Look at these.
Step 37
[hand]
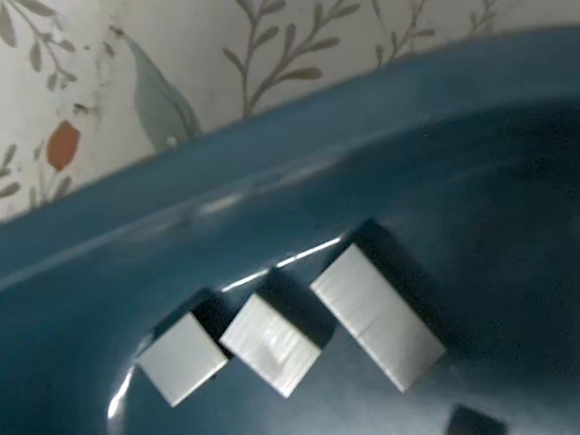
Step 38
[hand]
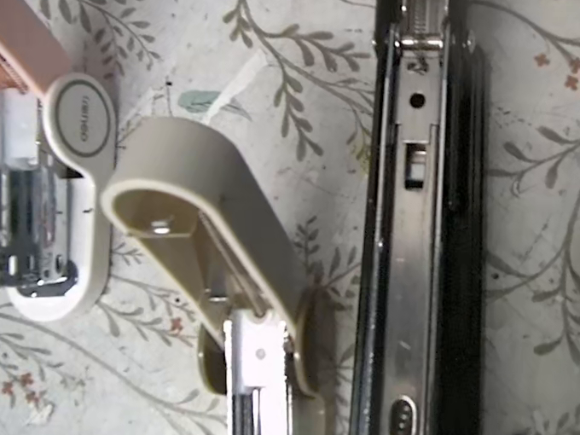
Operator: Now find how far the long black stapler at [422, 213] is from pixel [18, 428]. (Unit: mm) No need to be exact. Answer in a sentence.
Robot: The distance from pixel [18, 428] to the long black stapler at [422, 213] is 140 mm.
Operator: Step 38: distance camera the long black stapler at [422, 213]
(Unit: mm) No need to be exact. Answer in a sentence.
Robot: The estimated depth of the long black stapler at [422, 213] from the camera is 136 mm.
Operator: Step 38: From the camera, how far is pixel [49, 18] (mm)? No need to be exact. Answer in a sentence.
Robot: Seen from the camera, pixel [49, 18] lies at a depth of 215 mm.
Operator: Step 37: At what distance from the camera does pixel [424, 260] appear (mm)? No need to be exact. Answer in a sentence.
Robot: The depth of pixel [424, 260] is 112 mm.
